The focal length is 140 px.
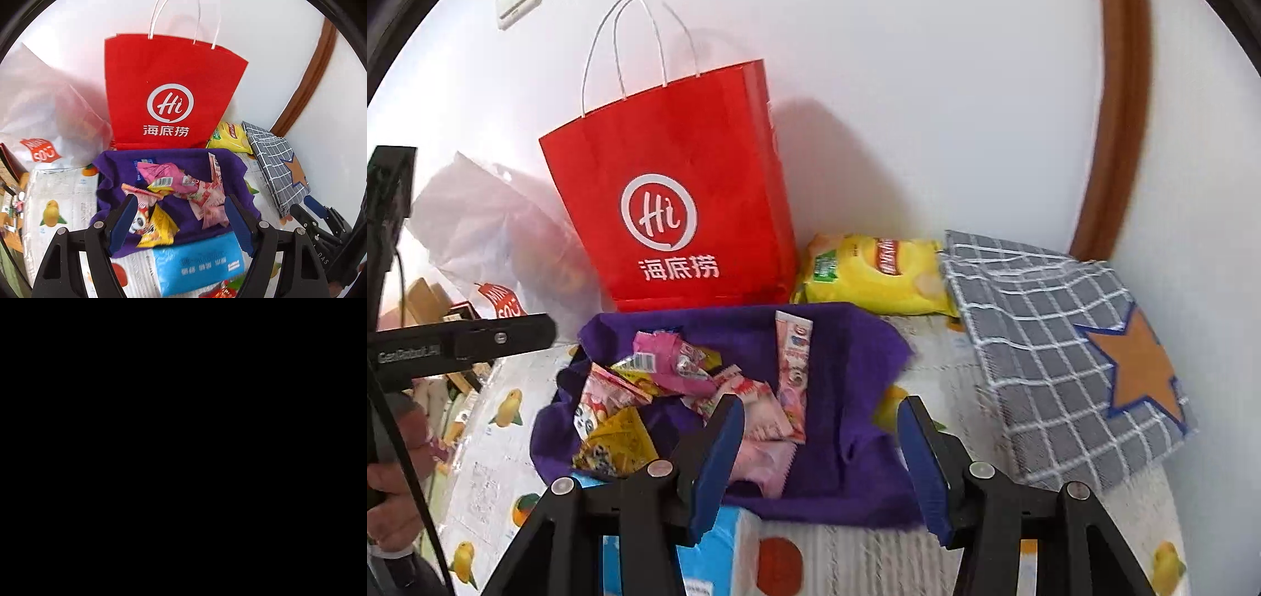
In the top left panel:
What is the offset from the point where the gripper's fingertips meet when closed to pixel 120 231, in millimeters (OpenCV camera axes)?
(-37, 10, -57)

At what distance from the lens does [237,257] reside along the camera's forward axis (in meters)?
0.193

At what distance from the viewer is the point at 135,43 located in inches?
5.31

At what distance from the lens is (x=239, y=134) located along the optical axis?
1.416ft

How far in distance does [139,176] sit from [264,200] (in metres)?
0.347

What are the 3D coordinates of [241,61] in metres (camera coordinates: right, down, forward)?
(0.101, -0.164, 0.177)

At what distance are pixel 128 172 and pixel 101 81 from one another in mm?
232

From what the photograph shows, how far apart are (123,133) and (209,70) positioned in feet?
0.677

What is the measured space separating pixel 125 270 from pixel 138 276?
0.027 m

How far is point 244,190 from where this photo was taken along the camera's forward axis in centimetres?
31.2

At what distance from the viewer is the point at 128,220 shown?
8.7cm

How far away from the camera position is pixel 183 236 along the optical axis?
24.9cm

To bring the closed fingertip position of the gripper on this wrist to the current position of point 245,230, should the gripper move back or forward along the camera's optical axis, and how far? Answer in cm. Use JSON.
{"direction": "back", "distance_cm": 6.1}

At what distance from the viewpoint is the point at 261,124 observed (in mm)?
550

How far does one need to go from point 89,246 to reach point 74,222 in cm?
25.3

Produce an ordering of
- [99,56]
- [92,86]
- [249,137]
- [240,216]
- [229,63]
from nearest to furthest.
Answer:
[240,216]
[229,63]
[99,56]
[92,86]
[249,137]

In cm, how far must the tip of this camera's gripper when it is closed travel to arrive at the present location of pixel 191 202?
17.2

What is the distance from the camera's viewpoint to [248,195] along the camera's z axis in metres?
0.302

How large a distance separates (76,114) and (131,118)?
0.365 feet

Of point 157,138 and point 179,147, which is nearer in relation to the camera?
point 157,138

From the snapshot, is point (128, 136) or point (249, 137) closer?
point (128, 136)

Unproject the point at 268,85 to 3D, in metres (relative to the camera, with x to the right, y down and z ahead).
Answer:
(0.314, -0.266, 0.382)

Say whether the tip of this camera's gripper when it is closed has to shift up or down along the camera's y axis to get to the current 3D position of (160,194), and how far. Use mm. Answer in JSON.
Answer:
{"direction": "down", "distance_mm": 32}

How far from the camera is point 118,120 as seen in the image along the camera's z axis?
0.241m

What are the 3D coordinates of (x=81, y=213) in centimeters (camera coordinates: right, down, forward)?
(-20.9, 11.4, 22.7)

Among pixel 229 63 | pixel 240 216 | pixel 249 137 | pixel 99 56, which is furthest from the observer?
pixel 249 137

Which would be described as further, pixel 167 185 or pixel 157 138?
pixel 157 138
